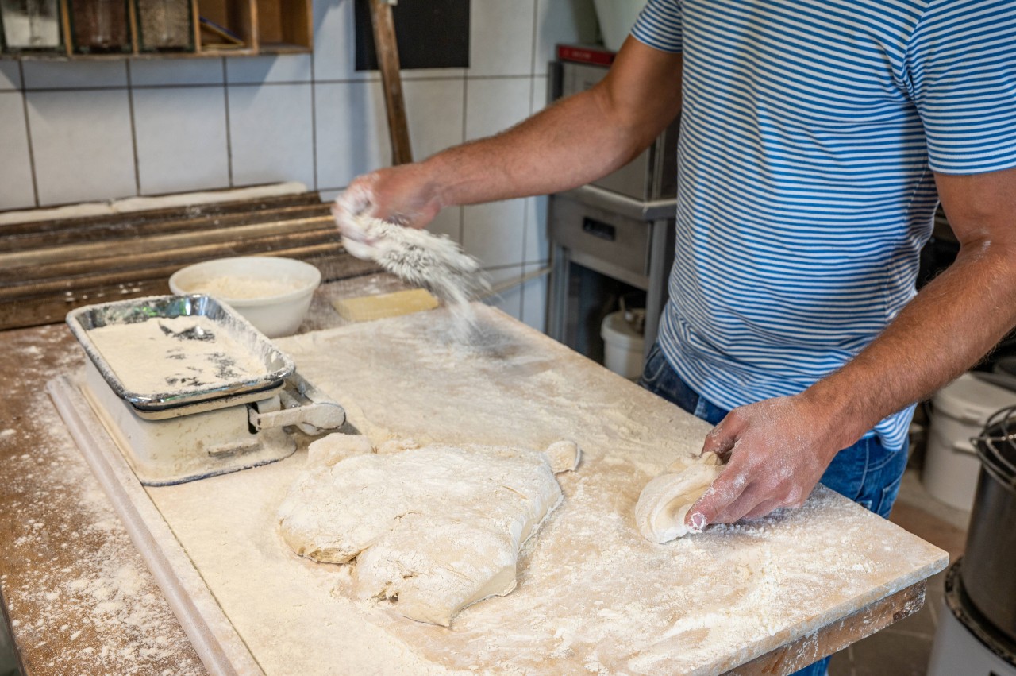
Checking: how far is the white ceramic bowl from my camera right now in feet? Answer in a sentence. The depth is 8.0 ft.
How far off is the white plastic bucket seen at (622, 345) from whoever took this picture in feet? Tell me briefly. Around 11.5 ft.
How much distance lies between the white ceramic bowl seen at (255, 289) and the dough seen at (423, 518), point to point in feet? Tell me briefly. About 2.5 ft, straight-line.
What's the real length of the white ceramic bowl, longest dimension in feet? Tell me briefly. Best guess, 0.8 ft.
